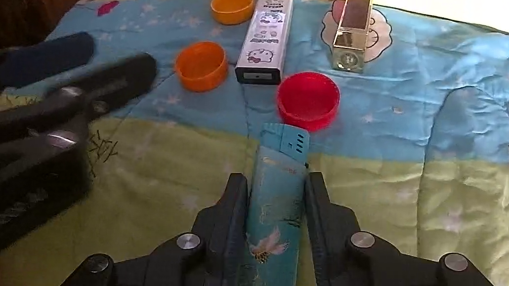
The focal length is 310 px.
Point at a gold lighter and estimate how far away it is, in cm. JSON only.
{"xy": [353, 35], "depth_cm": 16.5}
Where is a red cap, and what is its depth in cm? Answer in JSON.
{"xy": [309, 100], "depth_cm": 15.1}
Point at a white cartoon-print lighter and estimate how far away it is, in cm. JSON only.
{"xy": [267, 42], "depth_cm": 17.5}
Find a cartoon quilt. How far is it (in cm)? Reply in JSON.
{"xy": [457, 141], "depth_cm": 13.4}
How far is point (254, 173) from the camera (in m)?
0.12
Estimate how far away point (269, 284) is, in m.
0.10
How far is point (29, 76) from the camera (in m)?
0.11
